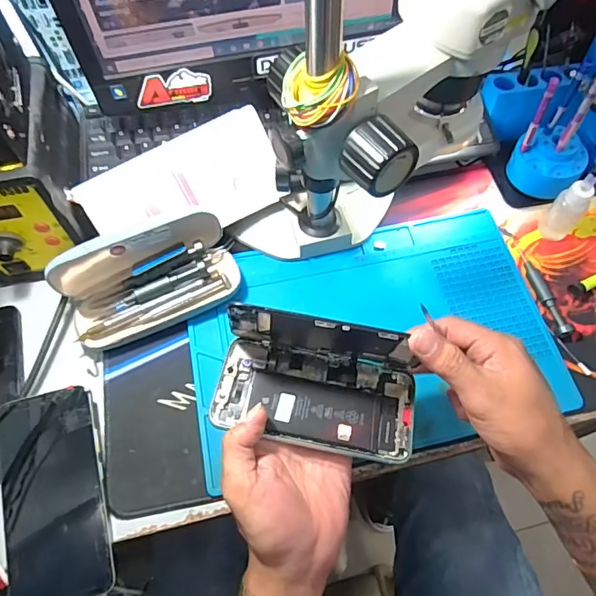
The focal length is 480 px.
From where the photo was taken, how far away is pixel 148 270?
46.2 cm

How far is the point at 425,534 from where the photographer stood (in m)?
0.535

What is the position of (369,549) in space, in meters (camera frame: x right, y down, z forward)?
(0.150, 0.527, 0.989)

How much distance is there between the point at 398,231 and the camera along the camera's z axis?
0.517m

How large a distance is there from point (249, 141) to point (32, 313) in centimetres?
27.5

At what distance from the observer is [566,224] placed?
48.0 centimetres

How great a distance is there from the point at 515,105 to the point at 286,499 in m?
0.476

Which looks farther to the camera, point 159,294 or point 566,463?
point 159,294

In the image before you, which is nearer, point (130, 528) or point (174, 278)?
point (130, 528)

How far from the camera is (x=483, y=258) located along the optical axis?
0.497 metres

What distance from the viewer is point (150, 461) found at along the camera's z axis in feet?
1.367

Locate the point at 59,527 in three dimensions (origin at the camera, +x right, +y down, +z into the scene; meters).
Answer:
(-0.311, 0.300, 0.630)

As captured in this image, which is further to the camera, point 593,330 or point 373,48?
point 593,330

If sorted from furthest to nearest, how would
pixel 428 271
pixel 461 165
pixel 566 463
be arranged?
pixel 461 165 > pixel 428 271 > pixel 566 463

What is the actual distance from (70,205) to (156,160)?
0.090m

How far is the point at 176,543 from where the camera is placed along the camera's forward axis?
581mm

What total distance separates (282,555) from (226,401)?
0.367 ft

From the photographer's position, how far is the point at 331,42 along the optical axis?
1.051ft

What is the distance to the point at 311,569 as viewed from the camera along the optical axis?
0.311 meters

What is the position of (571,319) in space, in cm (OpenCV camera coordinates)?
(27.2, 2.2, 46.4)

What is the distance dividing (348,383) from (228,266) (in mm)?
184

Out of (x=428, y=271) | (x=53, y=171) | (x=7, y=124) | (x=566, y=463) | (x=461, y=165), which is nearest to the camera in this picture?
(x=566, y=463)

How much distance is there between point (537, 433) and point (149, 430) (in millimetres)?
316
